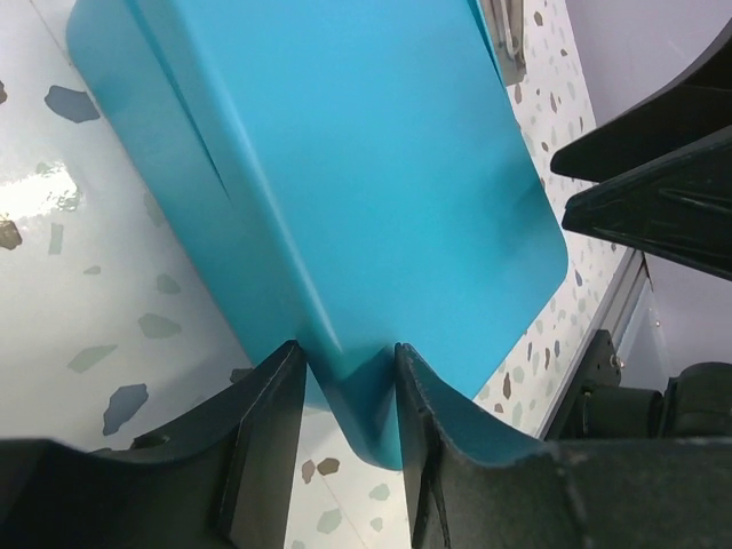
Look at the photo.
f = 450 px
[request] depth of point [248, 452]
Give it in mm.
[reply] 75 millimetres
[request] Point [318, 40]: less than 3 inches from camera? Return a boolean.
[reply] False
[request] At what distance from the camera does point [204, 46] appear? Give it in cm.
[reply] 11 centimetres
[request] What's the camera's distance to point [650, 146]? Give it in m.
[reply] 0.24 metres
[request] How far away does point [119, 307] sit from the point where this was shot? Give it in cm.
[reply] 16 centimetres
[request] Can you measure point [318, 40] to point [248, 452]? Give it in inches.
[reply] 5 inches
